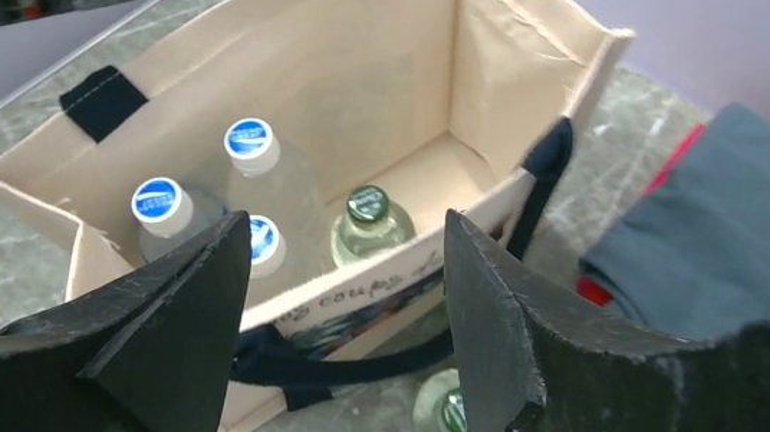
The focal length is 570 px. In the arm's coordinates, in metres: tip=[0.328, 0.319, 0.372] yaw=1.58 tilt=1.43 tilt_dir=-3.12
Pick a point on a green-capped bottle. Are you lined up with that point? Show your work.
Green-capped bottle: pixel (441, 424)
Spot straight below the gripper: (388, 382)
Offset right in the image ≈ 0.031 m
Offset up in the image ≈ -0.026 m
Image right, in the arm's axes = (cos(yaw), sin(yaw)) = (cos(1.58), sin(1.58)) = (-0.009, 1.000)
Image up, in the arm's axes = (-sin(yaw), cos(yaw)) = (-1.000, -0.009)
Move = offset right × image right + offset up × image up = 0.031 × (-0.009, 1.000) + (-0.026) × (-1.000, -0.009) = (0.026, 0.031) m
Target = tip + move = (0.328, 0.319) + (0.026, 0.031) = (0.354, 0.350) m
Length of the move = √(0.026² + 0.031²) = 0.040 m
Lined up (within 0.02 m)? 0.040 ≥ 0.02, so no
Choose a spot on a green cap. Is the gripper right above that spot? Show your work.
Green cap: pixel (368, 201)
Spot straight below the gripper: (388, 382)
Offset right in the image ≈ -0.009 m
Offset up in the image ≈ 0.102 m
Image right, in the arm's axes = (cos(yaw), sin(yaw)) = (cos(1.58), sin(1.58)) = (-0.009, 1.000)
Image up, in the arm's axes = (-sin(yaw), cos(yaw)) = (-1.000, -0.009)
Move = offset right × image right + offset up × image up = -0.009 × (-0.009, 1.000) + 0.102 × (-1.000, -0.009) = (-0.102, -0.010) m
Target = tip + move = (0.328, 0.319) + (-0.102, -0.010) = (0.226, 0.309) m
Length of the move = √((-0.102)² + (-0.010)²) = 0.102 m
Lined up (within 0.02 m)? 0.102 ≥ 0.02, so no
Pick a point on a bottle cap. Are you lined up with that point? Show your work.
Bottle cap: pixel (253, 147)
Spot straight below the gripper: (388, 382)
Offset right in the image ≈ -0.076 m
Offset up in the image ≈ 0.122 m
Image right, in the arm's axes = (cos(yaw), sin(yaw)) = (cos(1.58), sin(1.58)) = (-0.009, 1.000)
Image up, in the arm's axes = (-sin(yaw), cos(yaw)) = (-1.000, -0.009)
Move = offset right × image right + offset up × image up = -0.076 × (-0.009, 1.000) + 0.122 × (-1.000, -0.009) = (-0.121, -0.077) m
Target = tip + move = (0.328, 0.319) + (-0.121, -0.077) = (0.207, 0.242) m
Length of the move = √((-0.121)² + (-0.077)²) = 0.143 m
Lined up (within 0.02 m)? 0.143 ≥ 0.02, so no
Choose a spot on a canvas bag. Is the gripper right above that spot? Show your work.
Canvas bag: pixel (415, 58)
Spot straight below the gripper: (388, 382)
Offset right in the image ≈ 0.026 m
Offset up in the image ≈ 0.238 m
Image right, in the arm's axes = (cos(yaw), sin(yaw)) = (cos(1.58), sin(1.58)) = (-0.009, 1.000)
Image up, in the arm's axes = (-sin(yaw), cos(yaw)) = (-1.000, -0.009)
Move = offset right × image right + offset up × image up = 0.026 × (-0.009, 1.000) + 0.238 × (-1.000, -0.009) = (-0.238, 0.024) m
Target = tip + move = (0.328, 0.319) + (-0.238, 0.024) = (0.090, 0.343) m
Length of the move = √((-0.238)² + 0.024²) = 0.239 m
Lined up (within 0.02 m)? 0.239 ≥ 0.02, so no
